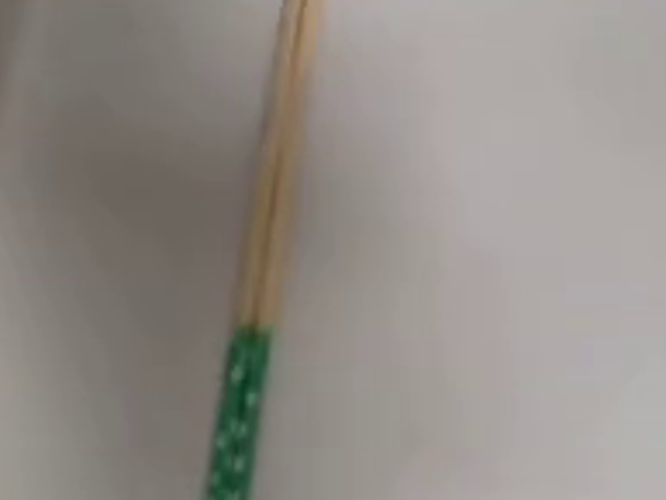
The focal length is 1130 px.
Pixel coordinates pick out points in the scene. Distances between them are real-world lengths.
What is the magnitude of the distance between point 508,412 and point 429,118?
0.369 feet

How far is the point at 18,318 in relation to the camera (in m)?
0.382

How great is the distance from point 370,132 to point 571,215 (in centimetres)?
7.9

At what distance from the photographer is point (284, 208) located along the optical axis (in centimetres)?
40.2

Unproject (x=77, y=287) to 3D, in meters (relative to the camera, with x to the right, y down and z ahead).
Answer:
(-0.089, 0.014, 0.386)

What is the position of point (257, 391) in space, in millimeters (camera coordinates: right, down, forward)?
(-26, 49, 381)

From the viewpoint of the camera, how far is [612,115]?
433 millimetres

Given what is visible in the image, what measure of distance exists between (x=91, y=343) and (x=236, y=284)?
0.177 feet

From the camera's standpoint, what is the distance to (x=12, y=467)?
372 mm

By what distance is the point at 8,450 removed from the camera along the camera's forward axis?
14.68 inches

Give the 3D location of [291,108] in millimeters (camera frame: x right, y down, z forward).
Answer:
(-16, -51, 416)

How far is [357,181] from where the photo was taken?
1.352 ft

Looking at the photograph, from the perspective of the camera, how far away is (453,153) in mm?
420

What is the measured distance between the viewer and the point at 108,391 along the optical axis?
37.9 centimetres

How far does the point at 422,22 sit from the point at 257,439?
171 millimetres

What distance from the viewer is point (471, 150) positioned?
0.422 metres

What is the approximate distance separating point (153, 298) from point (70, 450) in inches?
2.33
